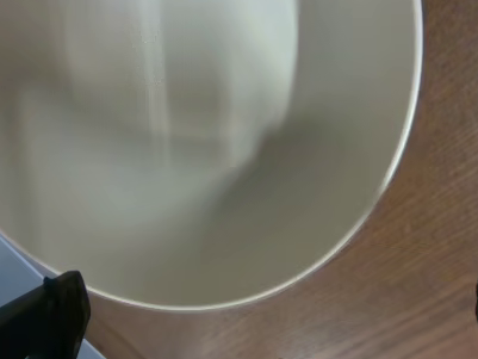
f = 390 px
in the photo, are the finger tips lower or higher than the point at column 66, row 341 Higher
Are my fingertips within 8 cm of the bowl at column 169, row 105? Nope
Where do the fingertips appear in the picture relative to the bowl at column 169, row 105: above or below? Below
